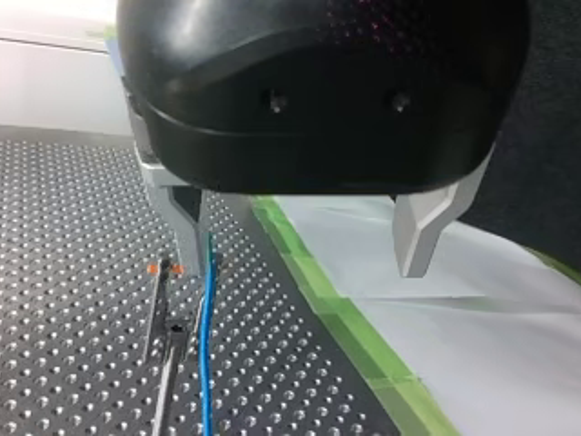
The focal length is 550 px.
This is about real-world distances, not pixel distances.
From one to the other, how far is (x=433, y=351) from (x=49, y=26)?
3.619ft

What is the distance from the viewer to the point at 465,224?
902 mm

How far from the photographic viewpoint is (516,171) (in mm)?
841

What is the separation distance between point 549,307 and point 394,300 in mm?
219

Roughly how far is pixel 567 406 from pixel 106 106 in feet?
3.526

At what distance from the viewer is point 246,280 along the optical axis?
1.865 feet

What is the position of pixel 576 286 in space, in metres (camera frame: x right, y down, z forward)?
(0.383, 0.092, 0.762)

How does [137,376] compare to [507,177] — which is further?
[507,177]

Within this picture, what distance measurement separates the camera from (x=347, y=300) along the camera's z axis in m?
0.579

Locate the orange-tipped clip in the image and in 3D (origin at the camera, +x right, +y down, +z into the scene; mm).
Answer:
(166, 269), at (-59, 25, 258)

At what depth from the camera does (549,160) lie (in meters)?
0.811

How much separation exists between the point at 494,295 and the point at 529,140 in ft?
0.880

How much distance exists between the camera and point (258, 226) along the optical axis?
68.8 centimetres

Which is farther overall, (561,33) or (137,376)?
(561,33)

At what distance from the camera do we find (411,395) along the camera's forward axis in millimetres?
465

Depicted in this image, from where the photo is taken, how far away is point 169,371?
28.8cm

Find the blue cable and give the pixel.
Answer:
(204,346)

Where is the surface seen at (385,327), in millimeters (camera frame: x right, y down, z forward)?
(94, 109, 548)

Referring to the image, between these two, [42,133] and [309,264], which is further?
[42,133]
